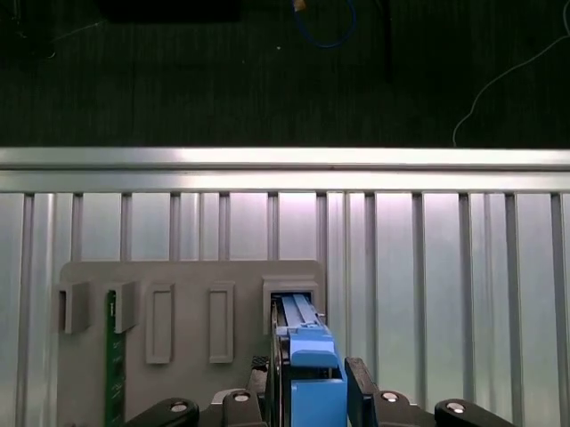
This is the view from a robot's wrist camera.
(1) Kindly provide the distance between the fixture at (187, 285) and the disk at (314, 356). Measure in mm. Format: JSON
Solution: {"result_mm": 170}
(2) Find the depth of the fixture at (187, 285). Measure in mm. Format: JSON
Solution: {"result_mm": 273}
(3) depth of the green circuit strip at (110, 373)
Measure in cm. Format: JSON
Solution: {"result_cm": 24.9}
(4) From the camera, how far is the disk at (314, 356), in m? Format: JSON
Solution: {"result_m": 0.126}
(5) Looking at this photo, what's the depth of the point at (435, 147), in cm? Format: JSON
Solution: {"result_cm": 110.6}
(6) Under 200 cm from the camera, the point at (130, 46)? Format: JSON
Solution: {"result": true}
